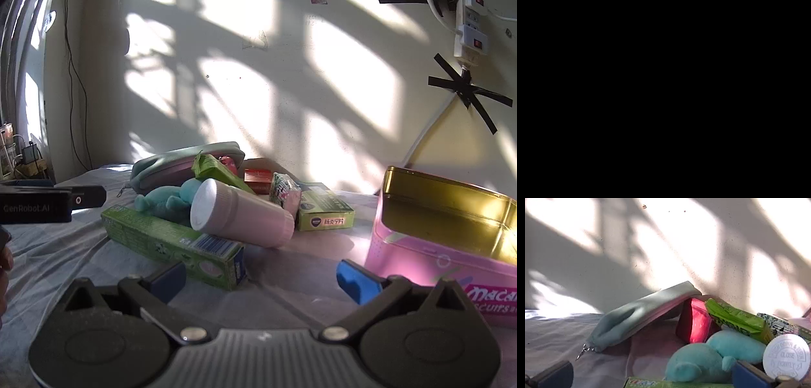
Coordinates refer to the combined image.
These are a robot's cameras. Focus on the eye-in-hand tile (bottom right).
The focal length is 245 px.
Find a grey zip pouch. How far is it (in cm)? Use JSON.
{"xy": [638, 314], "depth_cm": 32.6}
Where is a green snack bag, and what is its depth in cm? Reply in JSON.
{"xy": [736, 318], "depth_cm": 25.9}
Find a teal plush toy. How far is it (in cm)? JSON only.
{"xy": [704, 363], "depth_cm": 23.6}
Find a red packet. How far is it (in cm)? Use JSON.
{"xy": [695, 324], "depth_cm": 37.1}
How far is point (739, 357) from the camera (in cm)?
24.4
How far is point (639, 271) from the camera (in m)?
0.495
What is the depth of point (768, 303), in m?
0.500
